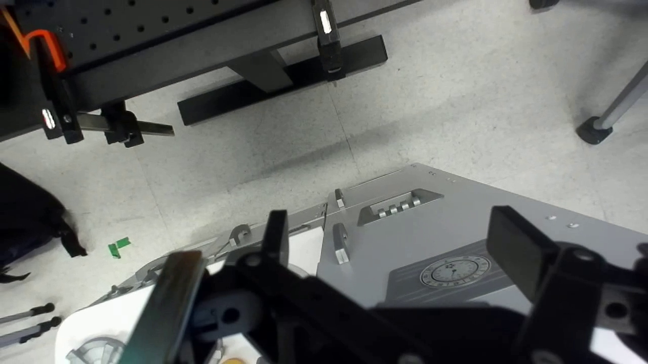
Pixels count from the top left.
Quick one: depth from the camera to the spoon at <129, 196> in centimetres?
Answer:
I can't find the spoon in this picture.
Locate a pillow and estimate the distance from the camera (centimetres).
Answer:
There isn't a pillow in this view.
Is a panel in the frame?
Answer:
Yep
